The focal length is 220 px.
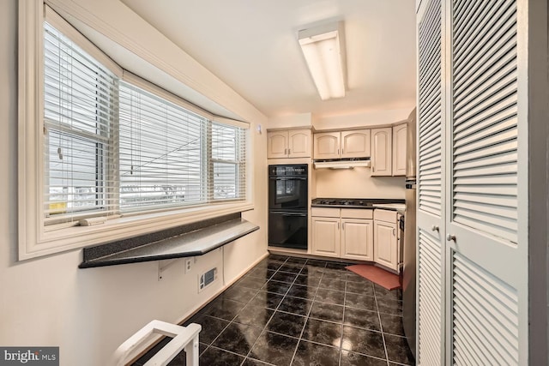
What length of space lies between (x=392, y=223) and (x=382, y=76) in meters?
1.87

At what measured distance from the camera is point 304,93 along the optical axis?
2846 millimetres

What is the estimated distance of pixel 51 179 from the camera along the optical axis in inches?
46.8

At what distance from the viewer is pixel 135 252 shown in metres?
1.42

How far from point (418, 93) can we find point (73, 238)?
2.05 metres

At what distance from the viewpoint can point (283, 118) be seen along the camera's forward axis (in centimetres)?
375

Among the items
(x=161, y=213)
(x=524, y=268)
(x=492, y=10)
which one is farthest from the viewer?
(x=161, y=213)

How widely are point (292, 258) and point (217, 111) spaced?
2.53 meters

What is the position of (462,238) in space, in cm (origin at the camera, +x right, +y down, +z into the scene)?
(63, 19, 74)

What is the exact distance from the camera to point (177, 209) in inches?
82.6

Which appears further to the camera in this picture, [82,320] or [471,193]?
[82,320]

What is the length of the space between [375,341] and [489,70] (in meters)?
1.91

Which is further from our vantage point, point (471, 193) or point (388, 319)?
point (388, 319)

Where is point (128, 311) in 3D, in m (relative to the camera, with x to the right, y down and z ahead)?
(-0.99, 0.87, 1.49)

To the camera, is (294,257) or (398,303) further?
(294,257)

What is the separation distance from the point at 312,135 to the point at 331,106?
629mm

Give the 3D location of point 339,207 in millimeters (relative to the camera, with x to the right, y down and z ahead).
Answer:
(1017, 391, 3457)

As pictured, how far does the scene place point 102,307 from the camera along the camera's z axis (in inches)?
52.6

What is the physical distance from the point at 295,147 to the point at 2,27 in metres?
3.13

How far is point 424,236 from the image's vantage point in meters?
1.18

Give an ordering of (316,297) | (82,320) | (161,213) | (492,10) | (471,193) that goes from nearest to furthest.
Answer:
(492,10), (471,193), (82,320), (161,213), (316,297)

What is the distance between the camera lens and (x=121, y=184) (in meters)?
1.65

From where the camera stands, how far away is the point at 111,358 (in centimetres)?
94
